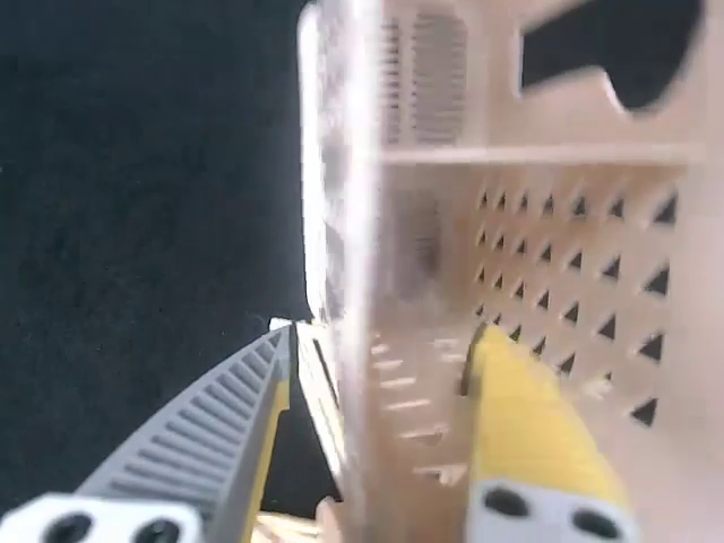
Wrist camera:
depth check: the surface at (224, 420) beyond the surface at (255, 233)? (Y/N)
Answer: N.
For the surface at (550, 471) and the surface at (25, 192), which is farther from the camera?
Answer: The surface at (25, 192).
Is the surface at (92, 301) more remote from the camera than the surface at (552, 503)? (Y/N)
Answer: Y.
